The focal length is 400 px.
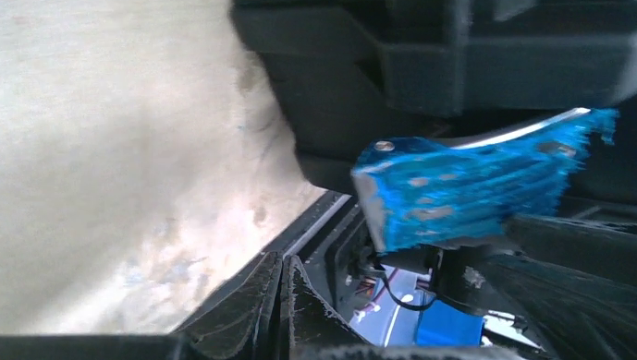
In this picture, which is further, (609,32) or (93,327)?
(93,327)

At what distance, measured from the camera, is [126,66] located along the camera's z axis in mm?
141

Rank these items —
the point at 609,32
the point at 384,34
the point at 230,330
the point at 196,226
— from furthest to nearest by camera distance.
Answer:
the point at 196,226 > the point at 384,34 > the point at 609,32 > the point at 230,330

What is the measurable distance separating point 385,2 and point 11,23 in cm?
11.5

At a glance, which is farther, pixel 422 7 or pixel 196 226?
pixel 196 226

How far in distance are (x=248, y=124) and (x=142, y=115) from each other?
0.227ft

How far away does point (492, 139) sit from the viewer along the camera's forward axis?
137 millimetres

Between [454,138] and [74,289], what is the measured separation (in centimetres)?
14.5

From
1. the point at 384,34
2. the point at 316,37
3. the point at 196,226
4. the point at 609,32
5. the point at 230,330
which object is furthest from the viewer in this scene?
the point at 196,226

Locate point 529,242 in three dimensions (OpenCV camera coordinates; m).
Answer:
(0.091, 0.027, 0.173)

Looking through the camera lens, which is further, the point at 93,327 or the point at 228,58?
the point at 228,58

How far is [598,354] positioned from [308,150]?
178 mm

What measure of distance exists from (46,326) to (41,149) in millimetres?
61

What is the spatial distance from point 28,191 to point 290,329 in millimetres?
96

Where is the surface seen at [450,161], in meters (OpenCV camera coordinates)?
(0.047, -0.007, 0.143)

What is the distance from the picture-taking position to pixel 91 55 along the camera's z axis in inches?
5.09

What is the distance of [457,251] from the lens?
0.340 metres

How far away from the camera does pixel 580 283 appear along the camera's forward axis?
0.140 metres

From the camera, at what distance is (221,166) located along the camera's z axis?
198 millimetres

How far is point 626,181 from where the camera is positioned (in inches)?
6.83

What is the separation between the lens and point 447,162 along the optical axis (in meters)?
0.144

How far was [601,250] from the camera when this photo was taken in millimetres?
155

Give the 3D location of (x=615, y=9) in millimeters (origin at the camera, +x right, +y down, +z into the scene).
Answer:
(82, -47, 114)
